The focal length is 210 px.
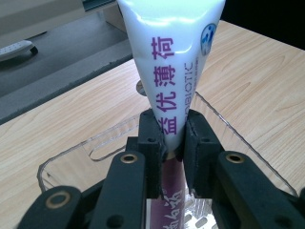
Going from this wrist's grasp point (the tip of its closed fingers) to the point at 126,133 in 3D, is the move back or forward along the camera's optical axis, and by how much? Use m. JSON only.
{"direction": "forward", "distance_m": 0.023}

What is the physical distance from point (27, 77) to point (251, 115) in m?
1.520

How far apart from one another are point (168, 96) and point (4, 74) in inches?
69.32

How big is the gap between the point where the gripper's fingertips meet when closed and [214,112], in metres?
0.036

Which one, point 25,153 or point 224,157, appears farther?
point 25,153

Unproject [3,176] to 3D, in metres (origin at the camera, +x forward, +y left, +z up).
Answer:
(0.242, 0.178, -0.073)

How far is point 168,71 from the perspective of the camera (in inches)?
3.13

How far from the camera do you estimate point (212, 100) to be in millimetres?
295

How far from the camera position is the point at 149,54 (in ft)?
0.256

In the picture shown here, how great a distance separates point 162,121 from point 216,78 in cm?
26.1

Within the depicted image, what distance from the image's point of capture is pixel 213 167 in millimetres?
79

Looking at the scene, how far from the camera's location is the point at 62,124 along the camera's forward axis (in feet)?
0.947

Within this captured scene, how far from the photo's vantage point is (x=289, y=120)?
261mm

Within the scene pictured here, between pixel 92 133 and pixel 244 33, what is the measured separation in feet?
1.146

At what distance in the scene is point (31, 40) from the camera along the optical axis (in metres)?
1.749

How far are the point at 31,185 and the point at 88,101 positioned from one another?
13.7 centimetres

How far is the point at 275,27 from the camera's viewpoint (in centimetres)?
113.5

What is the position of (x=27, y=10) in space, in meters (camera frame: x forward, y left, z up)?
(1.033, 0.637, 0.526)

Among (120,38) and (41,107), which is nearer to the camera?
(41,107)

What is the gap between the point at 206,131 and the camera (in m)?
0.085

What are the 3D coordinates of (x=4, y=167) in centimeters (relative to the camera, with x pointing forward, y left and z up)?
(24.9, 18.2, -6.5)

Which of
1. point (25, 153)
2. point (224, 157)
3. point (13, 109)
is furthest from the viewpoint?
point (13, 109)

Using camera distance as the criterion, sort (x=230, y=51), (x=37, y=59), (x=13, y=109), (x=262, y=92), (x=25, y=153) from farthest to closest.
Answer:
(x=37, y=59)
(x=13, y=109)
(x=230, y=51)
(x=262, y=92)
(x=25, y=153)

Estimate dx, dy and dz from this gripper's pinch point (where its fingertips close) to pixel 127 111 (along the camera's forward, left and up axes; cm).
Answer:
(18.2, 4.4, 1.2)

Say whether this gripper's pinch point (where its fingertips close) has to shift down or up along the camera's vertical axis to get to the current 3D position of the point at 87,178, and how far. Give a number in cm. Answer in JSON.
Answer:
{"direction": "down", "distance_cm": 3.6}
